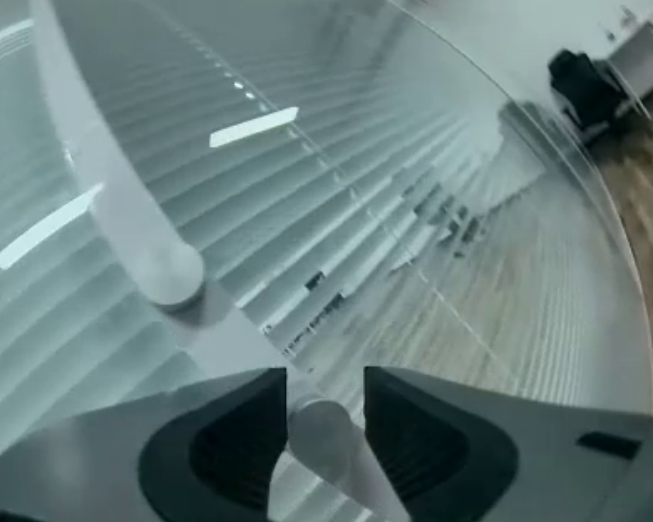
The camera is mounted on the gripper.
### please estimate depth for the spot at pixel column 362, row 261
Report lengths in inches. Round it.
Estimated at 8 in.

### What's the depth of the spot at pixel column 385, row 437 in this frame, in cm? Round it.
I'd estimate 8 cm.

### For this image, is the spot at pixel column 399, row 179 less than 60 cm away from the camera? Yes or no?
Yes

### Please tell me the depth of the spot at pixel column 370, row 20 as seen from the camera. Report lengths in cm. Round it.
About 51 cm from the camera.

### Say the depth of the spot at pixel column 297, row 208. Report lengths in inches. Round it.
I'd estimate 8 in.

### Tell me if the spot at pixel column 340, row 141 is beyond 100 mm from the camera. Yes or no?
Yes

